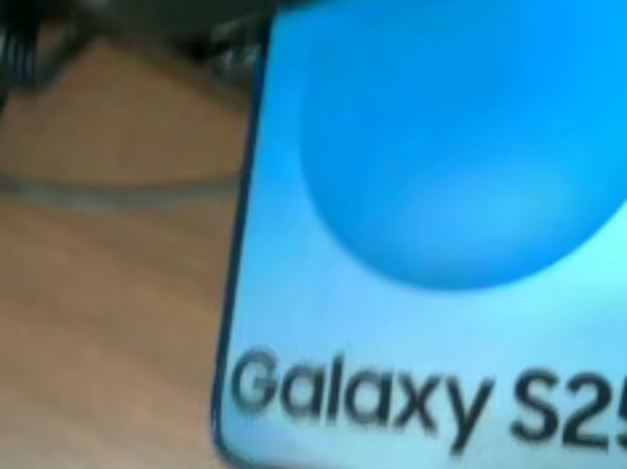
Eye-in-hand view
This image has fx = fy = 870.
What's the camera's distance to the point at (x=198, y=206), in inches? 19.7
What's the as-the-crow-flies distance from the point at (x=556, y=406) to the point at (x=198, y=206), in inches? 16.2
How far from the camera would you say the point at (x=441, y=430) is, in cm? 10.9
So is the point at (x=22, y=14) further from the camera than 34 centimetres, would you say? No
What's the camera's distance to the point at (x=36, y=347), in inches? 20.8
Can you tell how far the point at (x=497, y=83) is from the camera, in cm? 11.7
